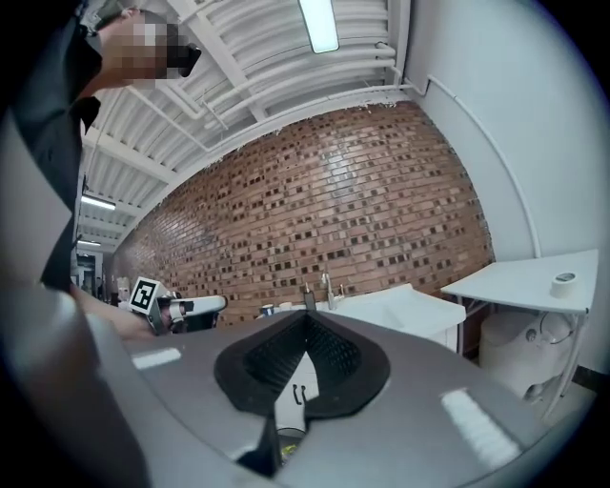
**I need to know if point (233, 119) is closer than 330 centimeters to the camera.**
Yes.

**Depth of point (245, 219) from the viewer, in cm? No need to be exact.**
~117 centimeters.

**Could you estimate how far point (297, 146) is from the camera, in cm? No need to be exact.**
~117 centimeters.

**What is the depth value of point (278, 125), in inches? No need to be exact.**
~50 inches.

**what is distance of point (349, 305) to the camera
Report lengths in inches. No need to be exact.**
~32 inches.

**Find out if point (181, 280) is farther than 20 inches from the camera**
Yes.

